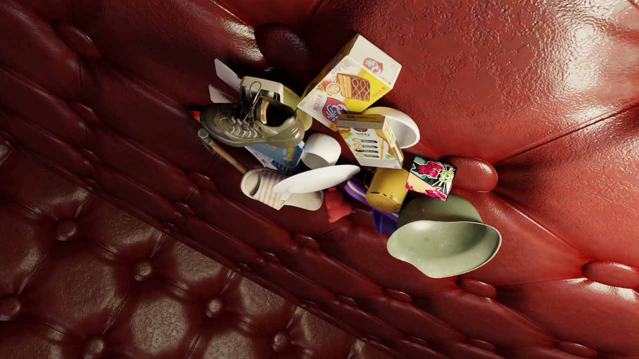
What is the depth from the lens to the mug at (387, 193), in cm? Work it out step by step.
Edges: (387, 168), (387, 212)
Actual size across the line of sight: about 11.5 cm
Size in the image = 212 - 168 = 44 px
Focal length: about 460 px
Distance from the camera = focal length * actual size / size in the image = 460 * 11.5 / 44 = 120.2 cm
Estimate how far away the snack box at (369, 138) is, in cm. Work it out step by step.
Edges: (339, 115), (401, 168)
Actual size across the line of sight: about 17.9 cm
Size in the image = sqrt((401 - 339)^2 + (168 - 115)^2) = 82 px
Distance from the camera = focal length * actual size / size in the image = 460 * 17.9 / 82 = 100.4 cm
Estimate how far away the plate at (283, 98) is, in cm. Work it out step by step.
Edges: (243, 77), (312, 118)
Actual size across the line of sight: about 19.2 cm
Size in the image = sqrt((312 - 243)^2 + (118 - 77)^2) = 80 px
Distance from the camera = focal length * actual size / size in the image = 460 * 19.2 / 80 = 110.4 cm
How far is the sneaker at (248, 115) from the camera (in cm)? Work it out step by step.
Edges: (199, 121), (305, 124)
Actual size across the line of sight: about 22.8 cm
Size in the image = sqrt((305 - 199)^2 + (124 - 121)^2) = 106 px
Distance from the camera = focal length * actual size / size in the image = 460 * 22.8 / 106 = 98.9 cm
